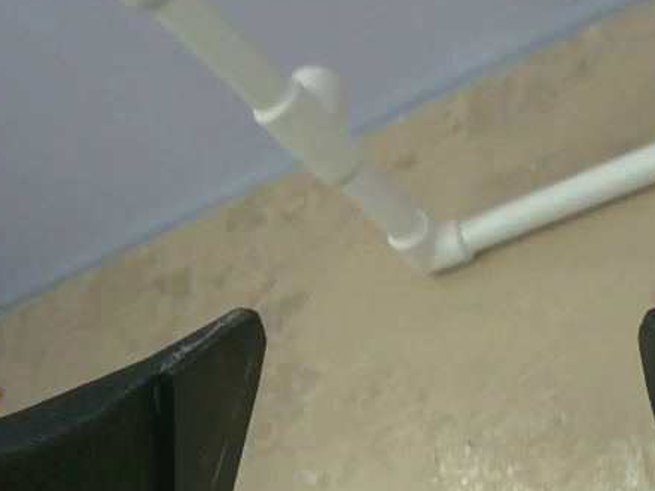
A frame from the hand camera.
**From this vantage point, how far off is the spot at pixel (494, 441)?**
Looks like 37.7 centimetres.

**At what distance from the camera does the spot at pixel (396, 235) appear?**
Around 45.3 centimetres.

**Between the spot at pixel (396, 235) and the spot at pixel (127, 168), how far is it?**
Best guess: 43.0 centimetres.

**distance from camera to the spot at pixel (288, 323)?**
About 56.0 centimetres.

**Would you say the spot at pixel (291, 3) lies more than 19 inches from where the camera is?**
yes

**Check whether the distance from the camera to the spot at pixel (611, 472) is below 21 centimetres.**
no

